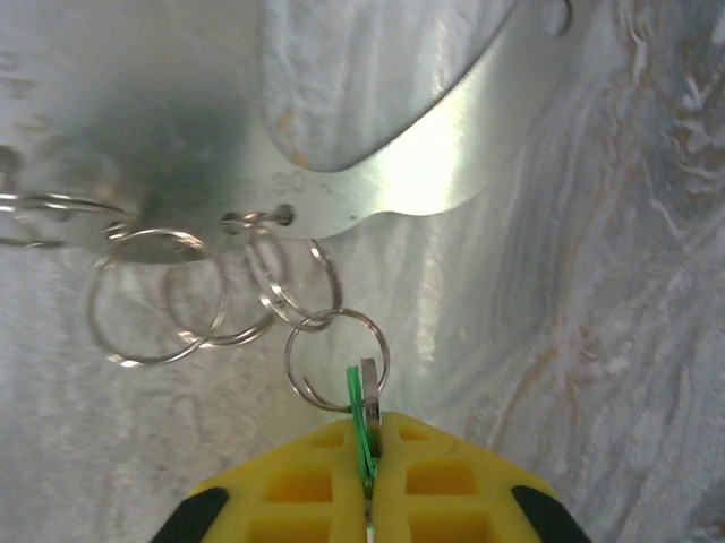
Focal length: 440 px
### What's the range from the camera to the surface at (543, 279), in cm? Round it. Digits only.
12

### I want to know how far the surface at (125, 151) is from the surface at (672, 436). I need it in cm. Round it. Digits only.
19

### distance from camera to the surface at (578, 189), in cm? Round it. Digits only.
11

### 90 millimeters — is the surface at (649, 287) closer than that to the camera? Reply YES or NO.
NO

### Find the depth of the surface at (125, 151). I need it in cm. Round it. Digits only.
7

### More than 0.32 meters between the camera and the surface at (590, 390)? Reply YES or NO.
NO

